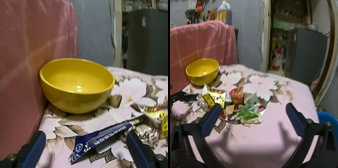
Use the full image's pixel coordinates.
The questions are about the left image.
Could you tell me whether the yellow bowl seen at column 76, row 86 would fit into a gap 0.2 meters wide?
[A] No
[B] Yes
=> [B] Yes
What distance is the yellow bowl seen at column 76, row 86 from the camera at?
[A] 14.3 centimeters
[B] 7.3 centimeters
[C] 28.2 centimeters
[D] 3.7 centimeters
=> [C] 28.2 centimeters
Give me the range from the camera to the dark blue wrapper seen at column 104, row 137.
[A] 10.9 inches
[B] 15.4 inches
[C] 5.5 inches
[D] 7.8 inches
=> [C] 5.5 inches
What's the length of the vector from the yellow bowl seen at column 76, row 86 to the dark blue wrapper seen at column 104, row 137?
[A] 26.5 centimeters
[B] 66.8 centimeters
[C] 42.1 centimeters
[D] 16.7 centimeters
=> [D] 16.7 centimeters
